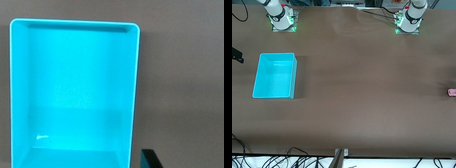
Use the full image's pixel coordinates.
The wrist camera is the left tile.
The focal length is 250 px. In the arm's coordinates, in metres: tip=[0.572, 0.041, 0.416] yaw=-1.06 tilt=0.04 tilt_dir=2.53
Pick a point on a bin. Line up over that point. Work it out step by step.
Bin: pixel (12, 101)
Going straight down, the gripper lands at: (85, 66)
Gap right in the picture ≈ -0.134 m
Gap up in the picture ≈ -0.050 m
Picture right, in the arm's axes = (cos(yaw), sin(yaw)) = (cos(-1.06), sin(-1.06)) = (0.489, -0.872)
Picture up, in the arm's axes = (-sin(yaw), cos(yaw)) = (0.872, 0.489)
Move = gap right * picture right + gap up * picture up = -0.134 * (0.489, -0.872) + (-0.050) * (0.872, 0.489) = (-0.109, 0.092) m
Goal = tip + move = (0.572, 0.041) + (-0.109, 0.092) = (0.463, 0.133) m
Length of the move = sqrt((-0.109)^2 + 0.092^2) = 0.143 m
Lined up to begin with (within 0.02 m)? 0.143 >= 0.02, so no
